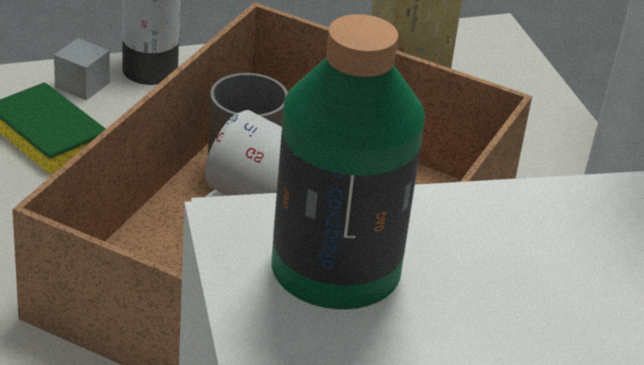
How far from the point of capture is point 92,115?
1.50 metres

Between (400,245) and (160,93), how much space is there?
2.274 ft

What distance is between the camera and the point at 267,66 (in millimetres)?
1504

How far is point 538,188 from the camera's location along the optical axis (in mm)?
775

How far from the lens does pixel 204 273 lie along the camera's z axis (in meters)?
0.70

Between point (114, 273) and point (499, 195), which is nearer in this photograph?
point (499, 195)

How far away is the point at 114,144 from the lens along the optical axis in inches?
50.93

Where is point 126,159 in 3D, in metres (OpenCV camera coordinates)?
(-0.177, -0.021, 1.325)

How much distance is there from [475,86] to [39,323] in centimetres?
46.6

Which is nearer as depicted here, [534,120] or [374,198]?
[374,198]

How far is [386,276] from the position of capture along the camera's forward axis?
0.69 m

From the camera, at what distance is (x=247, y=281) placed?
69.7 cm

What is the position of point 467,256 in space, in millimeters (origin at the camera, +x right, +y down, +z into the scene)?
(72, 37, 725)

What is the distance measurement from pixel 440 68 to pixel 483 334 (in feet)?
2.46

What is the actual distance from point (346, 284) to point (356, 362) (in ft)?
0.13

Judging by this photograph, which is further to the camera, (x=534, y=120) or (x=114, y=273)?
(x=534, y=120)

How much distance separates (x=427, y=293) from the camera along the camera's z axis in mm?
700
